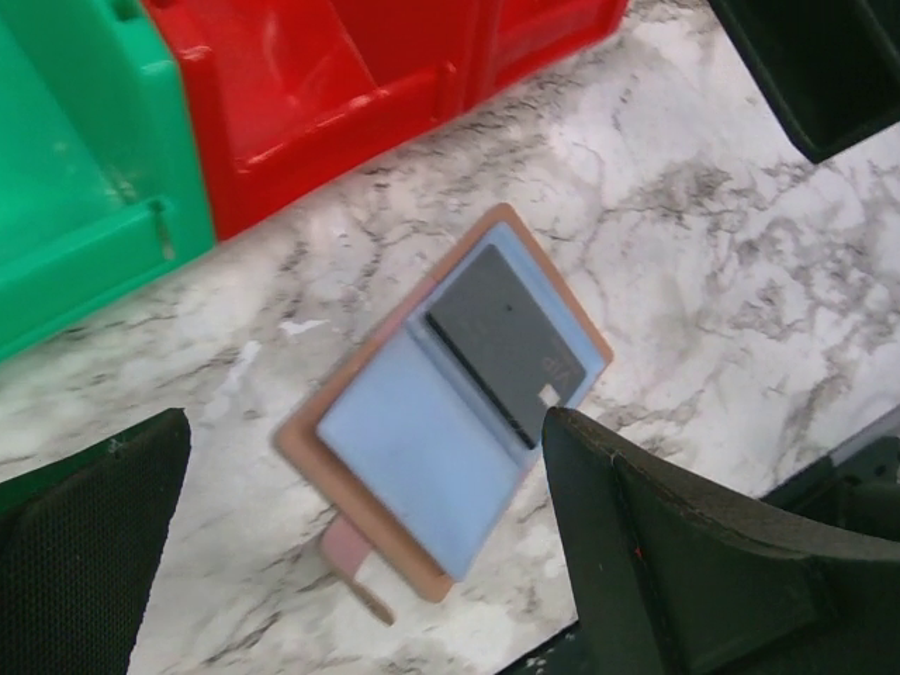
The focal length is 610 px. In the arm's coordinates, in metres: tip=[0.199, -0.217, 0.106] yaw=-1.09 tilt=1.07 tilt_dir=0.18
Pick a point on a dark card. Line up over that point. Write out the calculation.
Dark card: pixel (487, 319)
Where the gripper would land: (251, 420)
Error right in the picture ≈ 0.105 m
Error up in the picture ≈ 0.045 m
Picture right, in the arm's axes = (cos(yaw), sin(yaw)) = (cos(-1.09), sin(-1.09)) = (0.462, -0.887)
Picture up, in the arm's axes = (-sin(yaw), cos(yaw)) = (0.887, 0.462)
Move = error right × picture right + error up × picture up = 0.105 × (0.462, -0.887) + 0.045 × (0.887, 0.462) = (0.088, -0.072) m
New position = tip + move = (0.199, -0.217) + (0.088, -0.072) = (0.287, -0.289) m
Distance to move = √(0.088² + (-0.072)²) = 0.114 m
Already lined up (within 0.02 m)? 0.114 ≥ 0.02, so no
